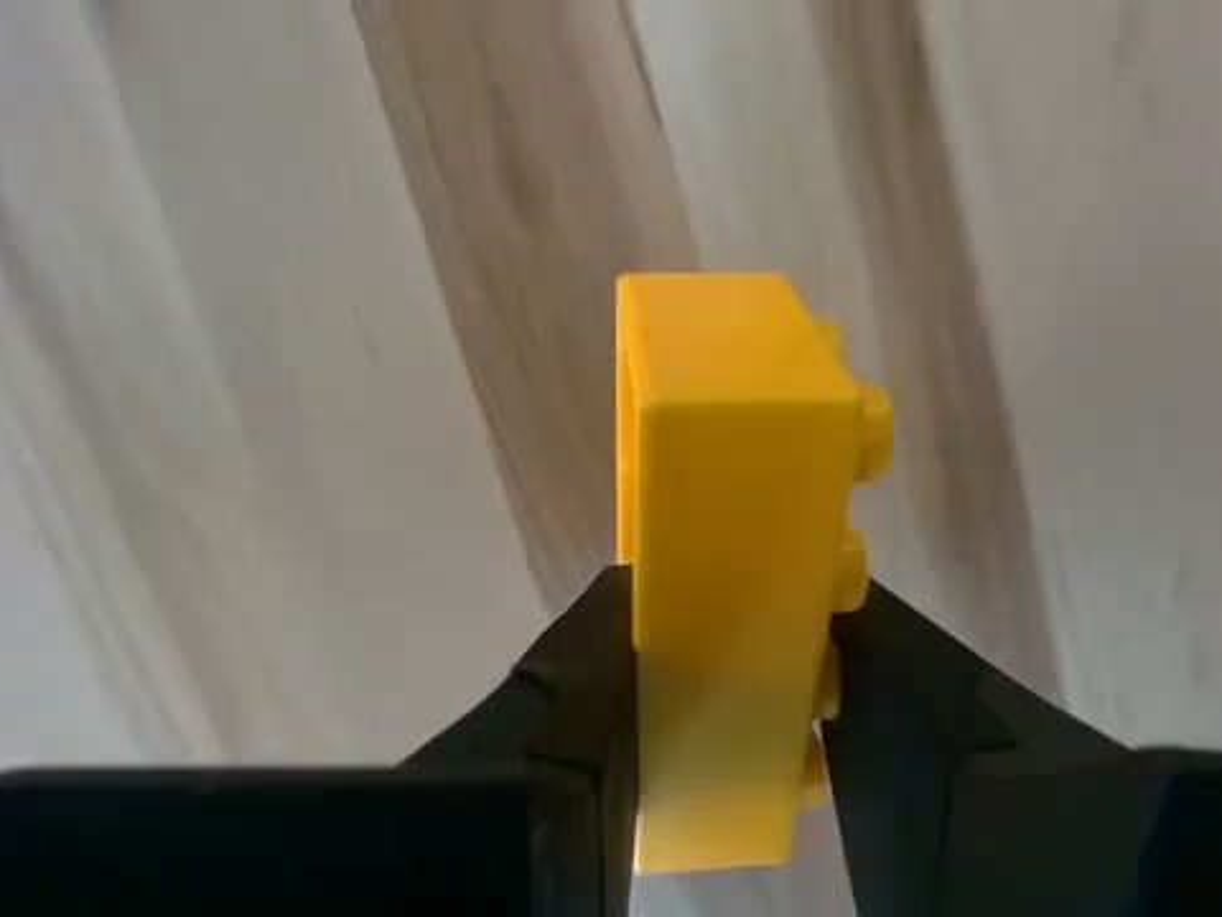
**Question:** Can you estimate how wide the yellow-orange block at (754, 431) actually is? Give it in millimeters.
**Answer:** 23 millimeters

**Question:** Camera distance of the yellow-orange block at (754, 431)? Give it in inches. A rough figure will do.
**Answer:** 3 inches

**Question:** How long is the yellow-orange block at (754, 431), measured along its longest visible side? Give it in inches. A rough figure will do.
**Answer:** 3 inches

